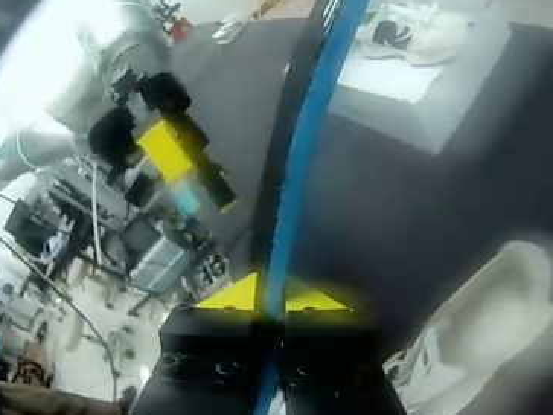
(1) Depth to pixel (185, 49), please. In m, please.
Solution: 2.50
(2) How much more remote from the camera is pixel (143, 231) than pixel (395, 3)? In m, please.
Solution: 1.37
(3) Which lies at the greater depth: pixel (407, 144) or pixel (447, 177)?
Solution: pixel (407, 144)
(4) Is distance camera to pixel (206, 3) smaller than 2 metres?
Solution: no
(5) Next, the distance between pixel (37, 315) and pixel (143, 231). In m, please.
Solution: 4.07
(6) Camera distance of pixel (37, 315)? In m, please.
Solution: 3.97
